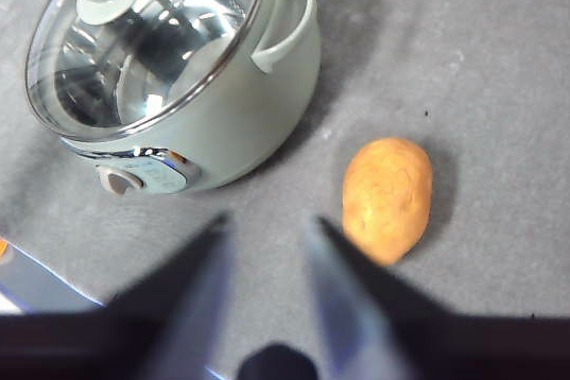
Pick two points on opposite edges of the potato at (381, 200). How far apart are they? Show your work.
Physical span ≈ 6.1 cm
Edges: (342, 200), (431, 200)
Apparent span = 431 − 342 = 89 px
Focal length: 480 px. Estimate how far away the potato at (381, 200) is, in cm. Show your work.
Depth = focal length × physical span / apparent span = 480 × 6.1 / 89 = 32.9 cm
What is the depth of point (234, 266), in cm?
41.4
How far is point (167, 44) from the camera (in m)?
0.500
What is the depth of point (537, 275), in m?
0.314
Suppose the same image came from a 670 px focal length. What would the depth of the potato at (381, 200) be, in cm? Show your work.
Depth = focal length × physical span / apparent span = 670 × 6.1 / 89 = 45.9 cm
